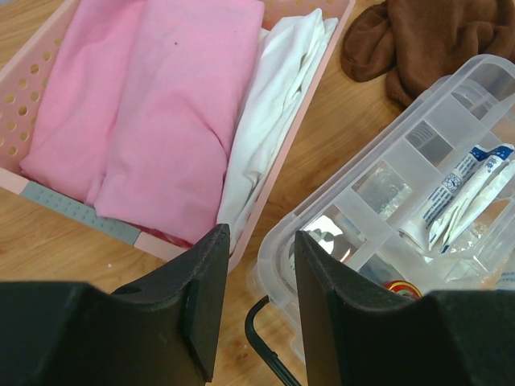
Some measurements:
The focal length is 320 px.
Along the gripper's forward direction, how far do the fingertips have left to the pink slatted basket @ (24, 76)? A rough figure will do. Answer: 13 cm
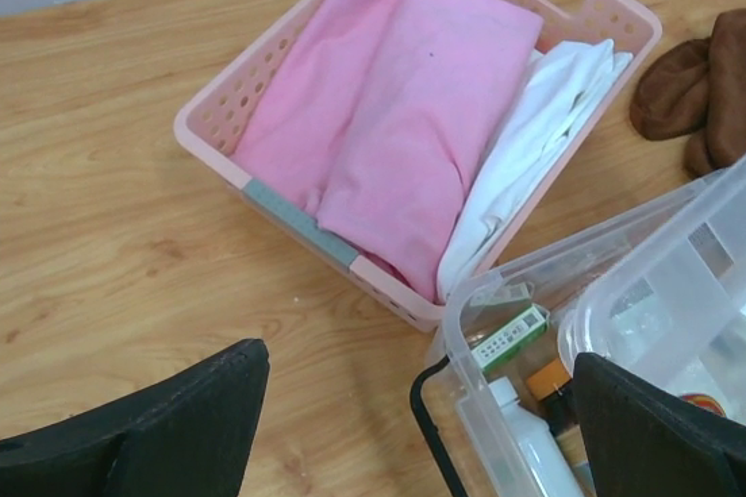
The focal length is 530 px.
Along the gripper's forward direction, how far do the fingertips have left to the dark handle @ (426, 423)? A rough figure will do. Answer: 5 cm
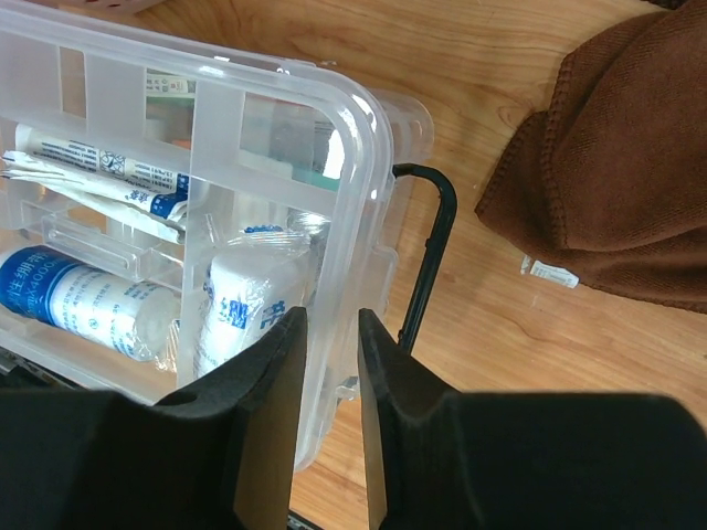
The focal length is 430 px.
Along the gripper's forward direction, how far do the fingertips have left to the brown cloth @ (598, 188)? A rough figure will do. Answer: 7 cm
